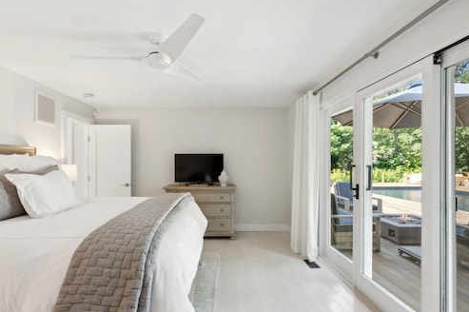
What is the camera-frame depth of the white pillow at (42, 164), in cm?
250.9
